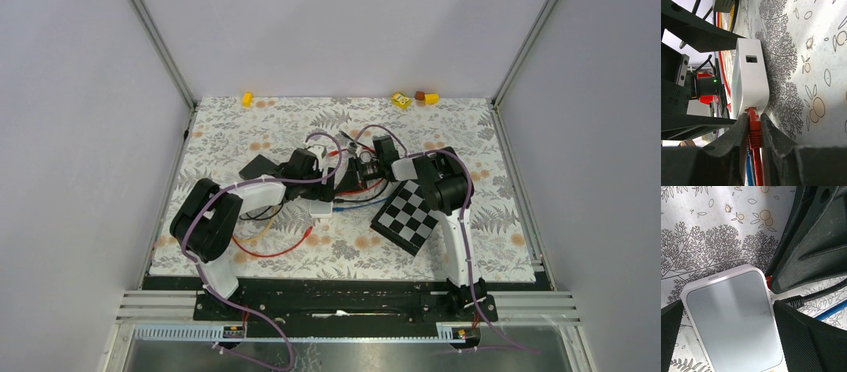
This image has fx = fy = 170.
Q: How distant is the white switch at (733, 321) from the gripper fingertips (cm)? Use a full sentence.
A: The white switch at (733, 321) sits 1.8 cm from the gripper's fingertips.
